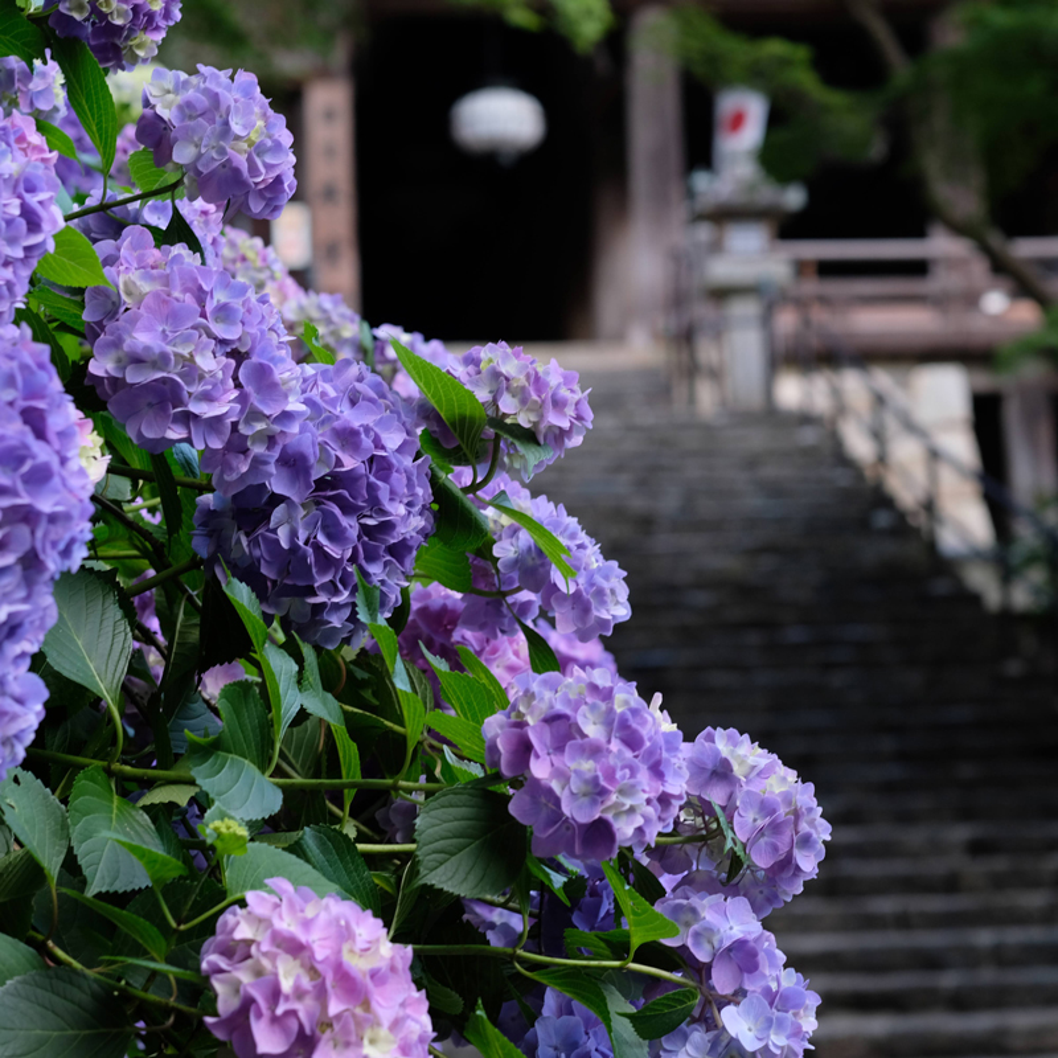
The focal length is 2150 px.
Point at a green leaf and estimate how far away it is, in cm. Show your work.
Pixel: (87, 94)
Endpoints: (66, 39), (111, 165)
Size in the image = sqrt((111 - 66)**2 + (165 - 39)**2) = 134 px
Real size ~ 9.5 cm
Distance = focal length * real size / size in the image = 2150 * 9.5 / 134 = 152.4 cm
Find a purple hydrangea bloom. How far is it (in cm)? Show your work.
Pixel: (327, 508)
Endpoints: (284, 616), (377, 376)
Size in the image = sqrt((377 - 284)**2 + (616 - 376)**2) = 257 px
Real size ~ 17.9 cm
Distance = focal length * real size / size in the image = 2150 * 17.9 / 257 = 149.7 cm
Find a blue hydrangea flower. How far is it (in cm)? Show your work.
Pixel: (586, 762)
Endpoints: (512, 693), (663, 831)
Size in the image = sqrt((663 - 512)**2 + (831 - 693)**2) = 205 px
Real size ~ 14.0 cm
Distance = focal length * real size / size in the image = 2150 * 14.0 / 205 = 146.8 cm
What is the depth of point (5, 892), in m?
1.46
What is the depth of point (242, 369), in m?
1.48
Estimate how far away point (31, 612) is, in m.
1.42
